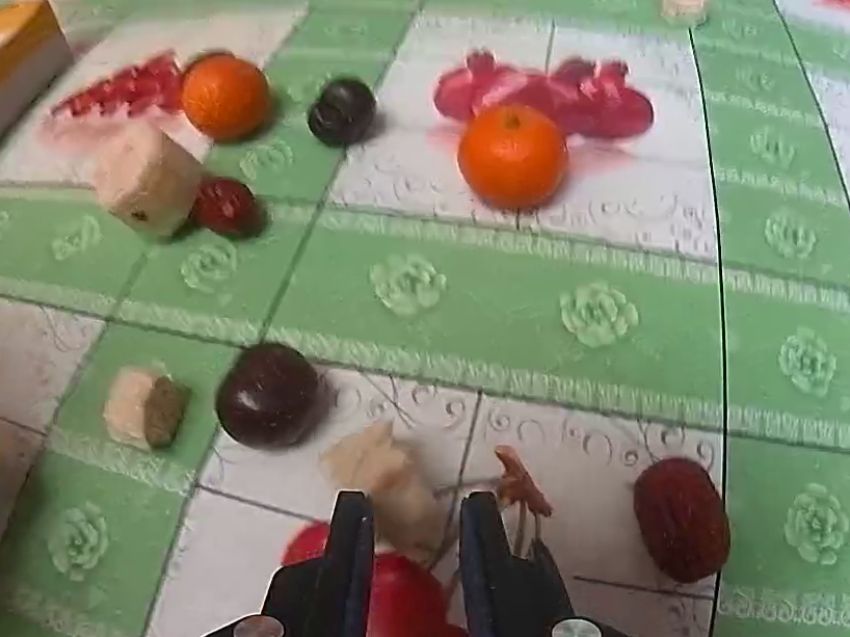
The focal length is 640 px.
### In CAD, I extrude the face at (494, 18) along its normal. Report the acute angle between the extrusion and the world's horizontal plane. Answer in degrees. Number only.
90

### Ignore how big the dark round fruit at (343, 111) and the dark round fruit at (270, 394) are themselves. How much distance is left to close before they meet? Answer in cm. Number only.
9.7

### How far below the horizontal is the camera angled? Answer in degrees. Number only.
55

